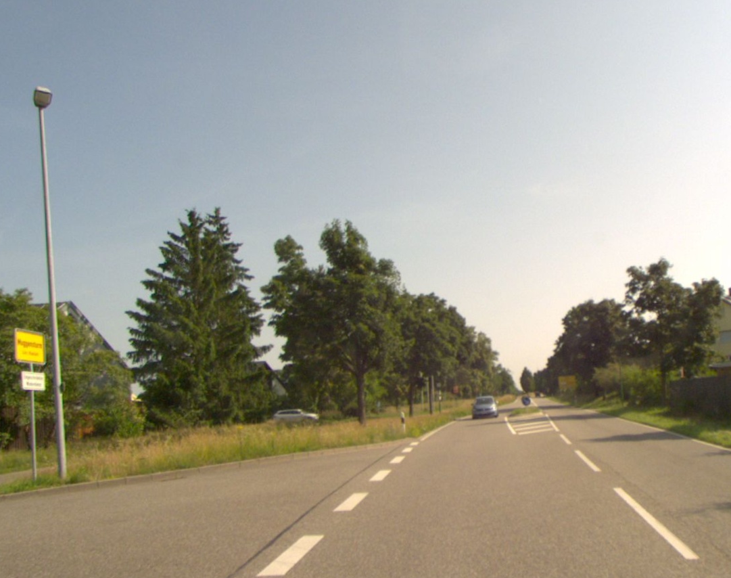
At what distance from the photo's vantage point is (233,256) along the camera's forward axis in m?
45.4

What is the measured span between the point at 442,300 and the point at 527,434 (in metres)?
31.8

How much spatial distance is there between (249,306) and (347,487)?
39.4m

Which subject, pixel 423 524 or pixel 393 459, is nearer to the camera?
pixel 423 524

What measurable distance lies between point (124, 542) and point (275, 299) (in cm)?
2264

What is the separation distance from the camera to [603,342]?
2099 inches

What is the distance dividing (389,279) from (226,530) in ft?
71.9

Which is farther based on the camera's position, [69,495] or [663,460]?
[69,495]

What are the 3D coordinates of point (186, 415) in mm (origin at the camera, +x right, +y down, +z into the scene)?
(-10567, 7920, 39551)

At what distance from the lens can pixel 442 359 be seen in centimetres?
4113

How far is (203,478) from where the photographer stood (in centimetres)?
1433

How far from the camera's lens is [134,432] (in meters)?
34.0

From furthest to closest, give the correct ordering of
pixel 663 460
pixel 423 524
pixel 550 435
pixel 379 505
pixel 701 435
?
1. pixel 550 435
2. pixel 701 435
3. pixel 663 460
4. pixel 379 505
5. pixel 423 524

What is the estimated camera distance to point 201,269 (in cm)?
4303

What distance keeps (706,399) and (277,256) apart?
2040 cm

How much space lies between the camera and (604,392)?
179ft

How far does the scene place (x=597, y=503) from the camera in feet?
25.4

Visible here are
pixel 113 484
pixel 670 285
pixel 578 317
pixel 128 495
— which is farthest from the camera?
pixel 578 317

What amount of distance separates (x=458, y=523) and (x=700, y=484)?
168 inches

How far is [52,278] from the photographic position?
50.5 feet

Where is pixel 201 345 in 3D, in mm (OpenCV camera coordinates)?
(-10293, 3940, 42817)

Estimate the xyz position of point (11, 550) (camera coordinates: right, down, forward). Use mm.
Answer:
(-4315, 3288, 8130)

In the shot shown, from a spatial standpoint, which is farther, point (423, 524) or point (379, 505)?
point (379, 505)
